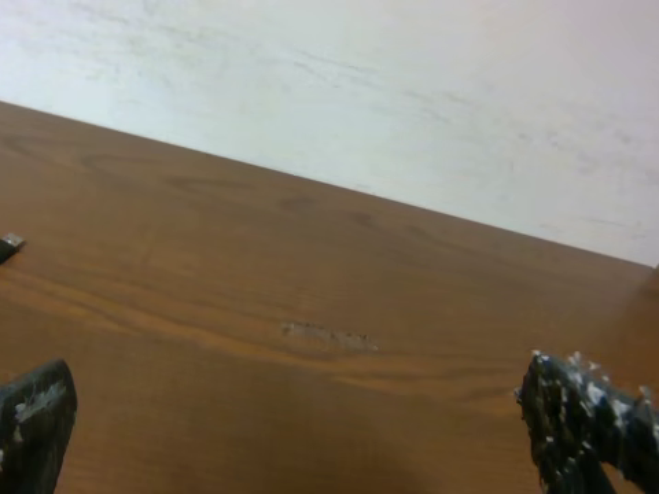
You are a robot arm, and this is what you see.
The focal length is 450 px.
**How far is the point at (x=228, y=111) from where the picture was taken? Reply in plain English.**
Seen from the camera, the point at (x=228, y=111) lies at a depth of 21.6 inches.

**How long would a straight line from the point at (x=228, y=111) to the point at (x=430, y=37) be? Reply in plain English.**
The segment joining the point at (x=228, y=111) and the point at (x=430, y=37) has a length of 9.9 inches.

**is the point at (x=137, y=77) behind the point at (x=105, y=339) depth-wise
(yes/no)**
Yes

